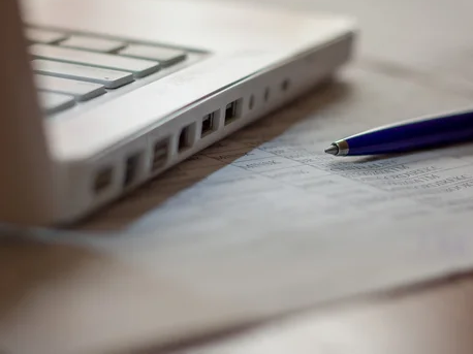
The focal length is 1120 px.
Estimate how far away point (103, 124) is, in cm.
34.8
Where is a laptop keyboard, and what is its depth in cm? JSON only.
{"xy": [92, 65], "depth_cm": 39.8}
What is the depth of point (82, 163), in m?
0.329
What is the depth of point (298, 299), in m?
0.323
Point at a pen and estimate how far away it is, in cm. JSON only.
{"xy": [470, 124], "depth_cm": 43.8}
